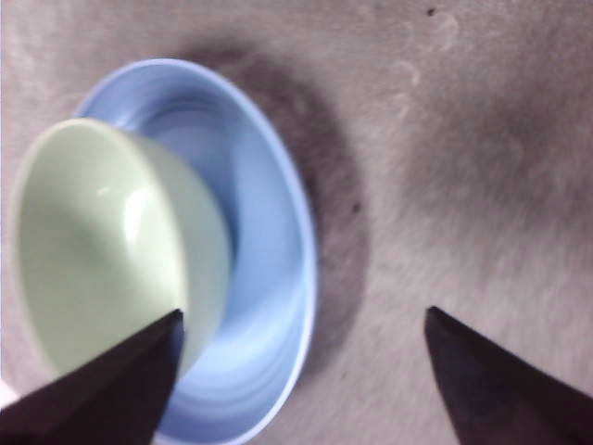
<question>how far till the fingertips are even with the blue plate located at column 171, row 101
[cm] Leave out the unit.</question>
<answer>13.4</answer>
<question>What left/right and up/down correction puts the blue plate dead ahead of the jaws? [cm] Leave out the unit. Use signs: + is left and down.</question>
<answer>(7.3, -5.0)</answer>
